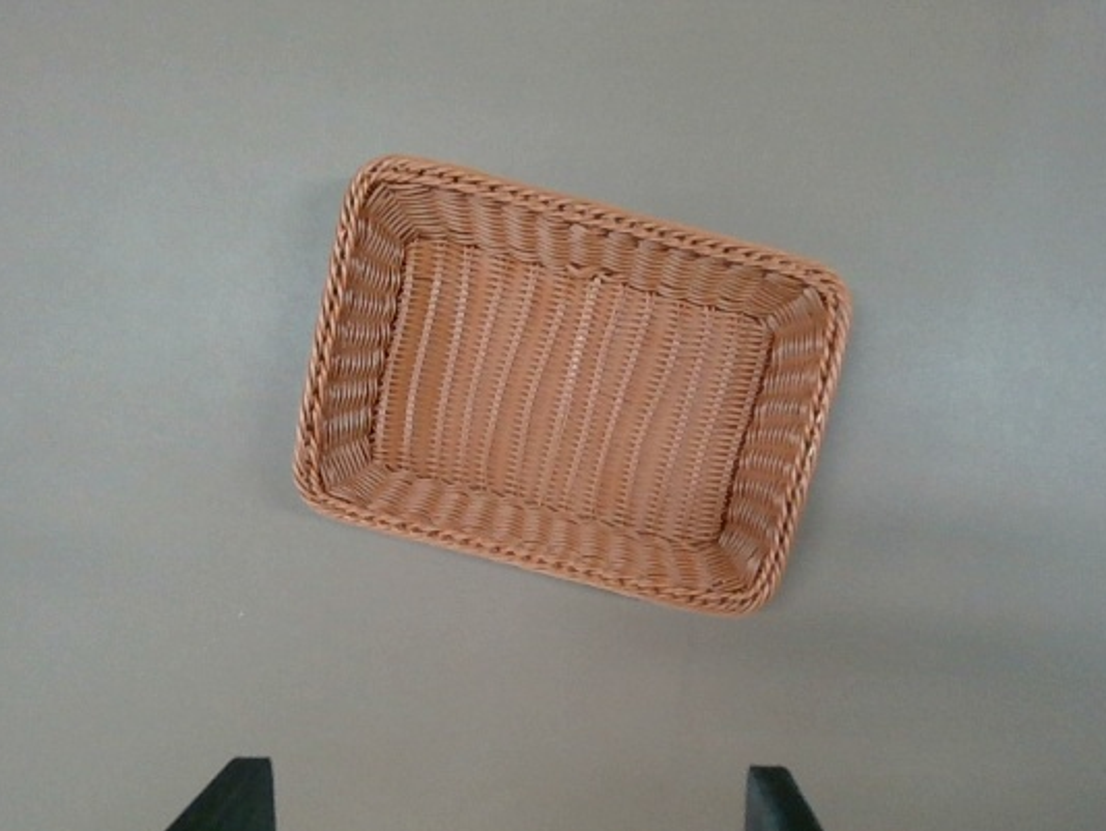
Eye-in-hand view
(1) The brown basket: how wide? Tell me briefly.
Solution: About 34 cm across.
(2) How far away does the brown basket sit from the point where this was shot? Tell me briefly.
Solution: Close to 60 cm.
